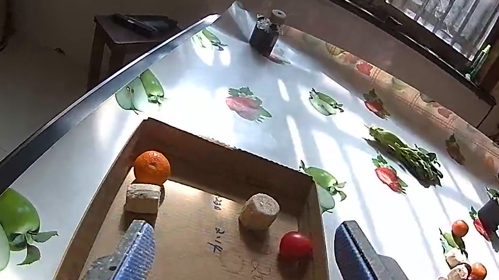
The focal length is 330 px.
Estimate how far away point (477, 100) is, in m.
1.255
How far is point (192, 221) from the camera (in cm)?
29.4
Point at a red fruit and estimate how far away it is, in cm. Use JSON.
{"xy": [294, 246], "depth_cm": 29.5}
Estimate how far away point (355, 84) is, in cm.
72.7
